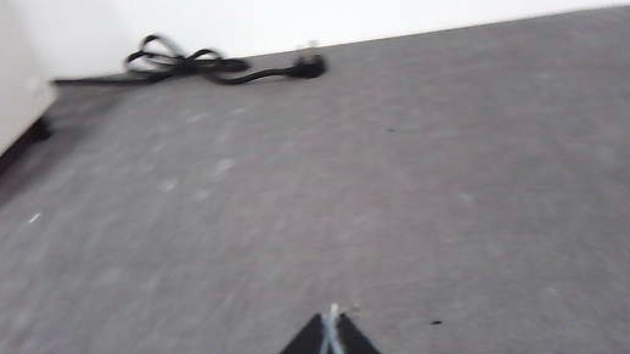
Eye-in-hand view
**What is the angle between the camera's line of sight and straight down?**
61°.

